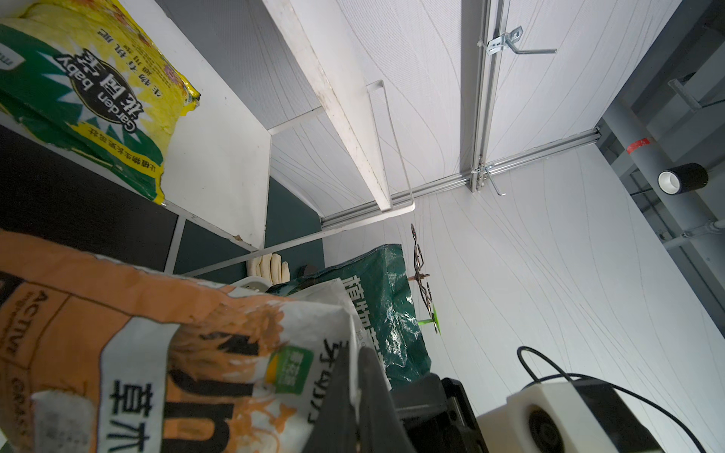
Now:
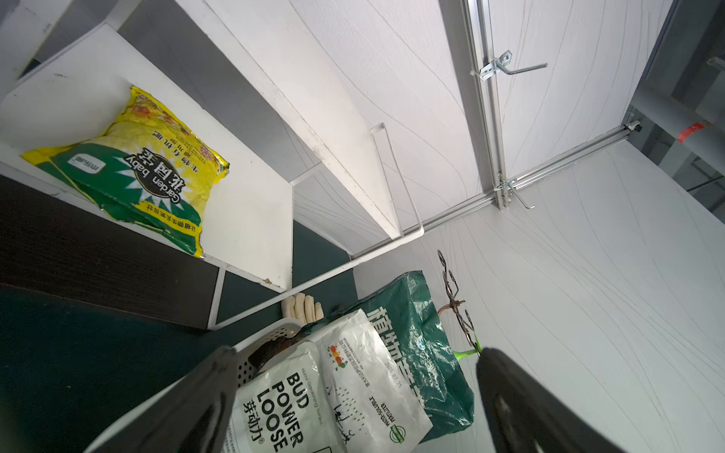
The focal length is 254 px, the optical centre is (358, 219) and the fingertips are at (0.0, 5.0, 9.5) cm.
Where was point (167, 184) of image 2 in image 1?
[119, 106]
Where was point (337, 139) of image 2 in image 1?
[343, 87]
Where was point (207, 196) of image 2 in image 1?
[172, 130]
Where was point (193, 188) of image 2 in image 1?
[154, 116]
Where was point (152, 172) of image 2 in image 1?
[97, 85]
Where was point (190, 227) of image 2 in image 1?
[148, 165]
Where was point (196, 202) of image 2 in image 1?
[158, 136]
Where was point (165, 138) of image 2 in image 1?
[116, 42]
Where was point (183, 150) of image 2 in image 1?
[142, 65]
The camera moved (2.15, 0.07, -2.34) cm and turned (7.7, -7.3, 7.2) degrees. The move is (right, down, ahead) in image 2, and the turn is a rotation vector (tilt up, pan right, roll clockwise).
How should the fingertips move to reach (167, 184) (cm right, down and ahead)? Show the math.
Match in image 1: (119, 106)
Lens distortion: small
Corrected for the turn = (119, 106) rotated by (-7.7, 7.3, -7.2) degrees = (173, 178)
Disparity in x = 173 − 167 = 6 px, too small to triangulate
Estimated depth ≈ 21.6 cm
Right of the camera ≈ -16.2 cm
Down from the camera ≈ -2.7 cm
Offset = (right, down, depth) − fingertips = (-16.2, -2.7, 21.6) − (0.0, 5.0, 9.5) = (-16.2, -7.7, 12.1) cm
Would closing now pinch that exact spot? no
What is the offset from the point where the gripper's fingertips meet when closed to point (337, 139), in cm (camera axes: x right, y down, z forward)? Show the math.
Match in image 1: (343, 87)
Lens distortion: small
Corrected for the turn = (343, 87) rotated by (-7.7, 7.3, -7.2) degrees = (362, 129)
Disparity in x = 362 − 337 = 25 px
Pixels from centre = 362 − 358 = 4 px
Depth = (focal length × move right − pixels from centre × move ahead) / disparity = (254 × 2.15 − 4 × (-2.34)) / 25 = (546.1 − (-9.36)) / 25 = 555.46 / 25 = 22.2 cm
Right of the camera ≈ -1.8 cm
Down from the camera ≈ -6.5 cm
Offset = (right, down, depth) − fingertips = (-1.8, -6.5, 22.2) − (0.0, 5.0, 9.5) = (-1.8, -11.5, 12.7) cm
Would closing now pinch that exact spot? no
